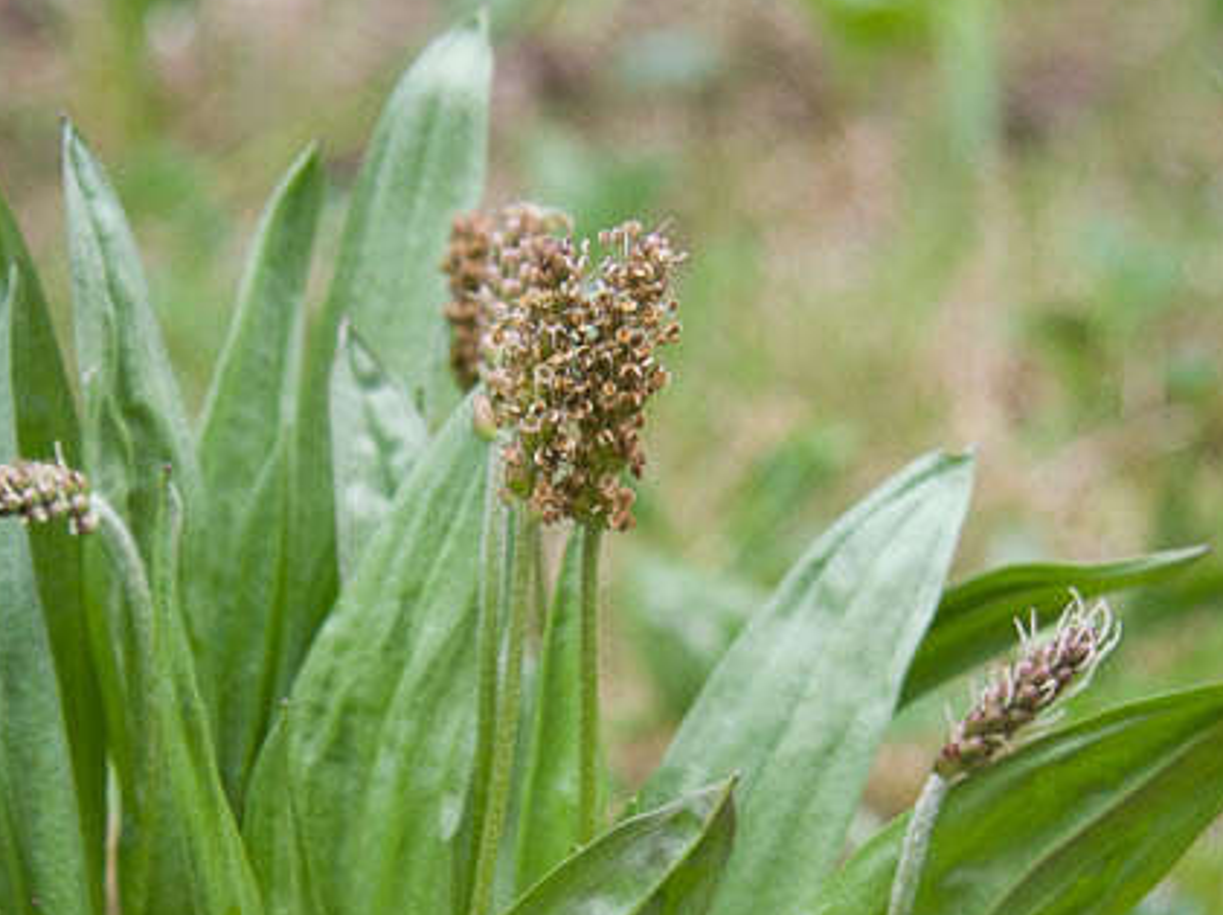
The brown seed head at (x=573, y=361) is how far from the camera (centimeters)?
47.0 cm.
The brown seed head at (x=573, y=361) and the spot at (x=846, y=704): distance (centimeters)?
9.7 cm.
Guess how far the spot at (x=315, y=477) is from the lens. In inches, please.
22.6 in.
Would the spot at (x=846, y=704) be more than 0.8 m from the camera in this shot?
No.
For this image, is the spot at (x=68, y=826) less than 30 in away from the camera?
Yes.
